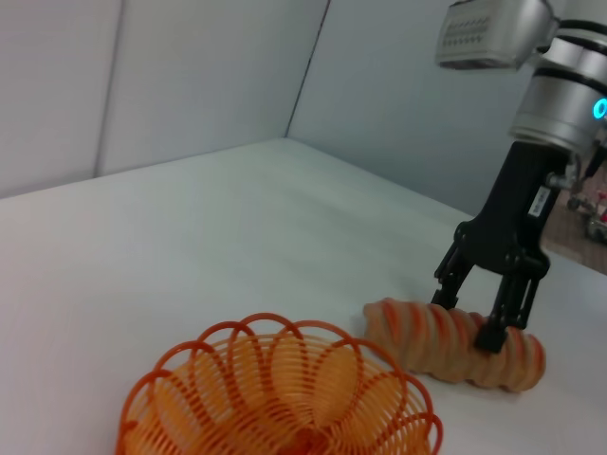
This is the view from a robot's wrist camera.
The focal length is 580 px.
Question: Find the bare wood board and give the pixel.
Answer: I'd need a view that shows the bare wood board, and this one doesn't.

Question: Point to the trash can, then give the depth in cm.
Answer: I can't see the trash can here.

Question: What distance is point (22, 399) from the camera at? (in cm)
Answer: 28.9 cm.

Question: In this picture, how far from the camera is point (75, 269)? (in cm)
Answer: 40.1 cm.

